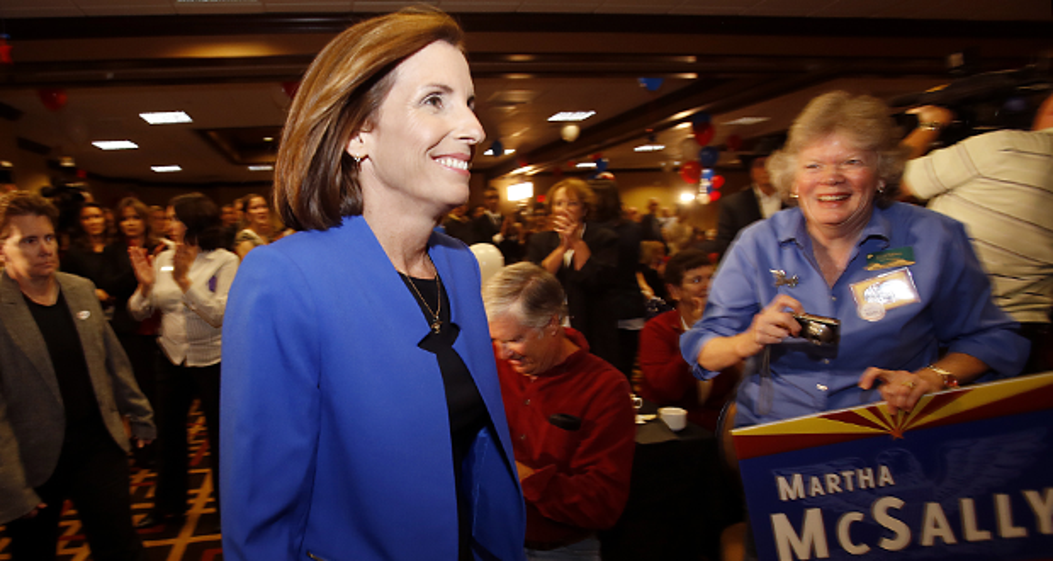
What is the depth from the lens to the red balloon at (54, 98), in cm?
555.5
